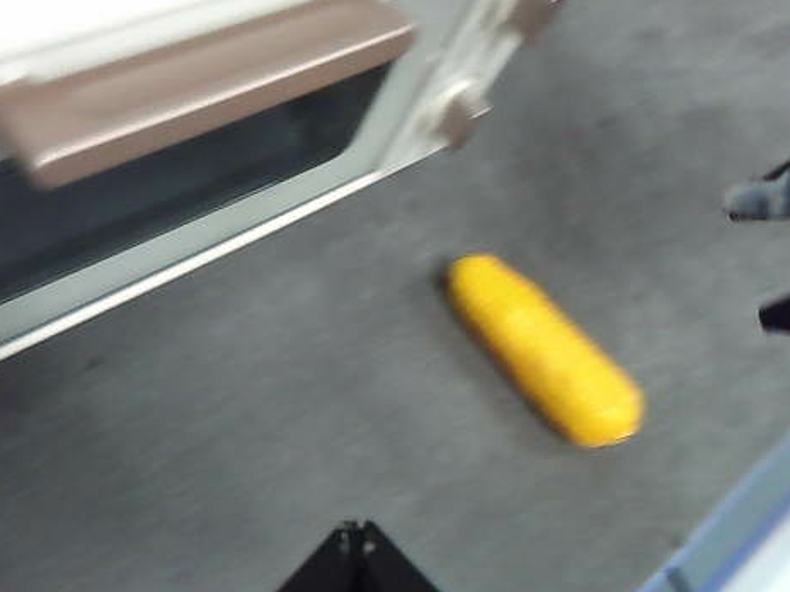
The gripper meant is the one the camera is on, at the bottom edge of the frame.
Prompt: In the left-right direction, how far is the corn from the fingers in metres? Number only. Positive means right.
Response: +0.112

Prompt: Project the fingertip-to-handle at (84, 123) vector onto the approach axis: how long is it in metres? Number only.
Response: 0.104

Prompt: Quick one: fingertip distance to the oven in metres? Number only.
Response: 0.137

Prompt: Advance the TCP 0.2 m along its approach direction: would it remain short of the corn?
Response: Yes

Prompt: In order to align with the handle at (84, 123), should the arm translate left or right?
Response: left

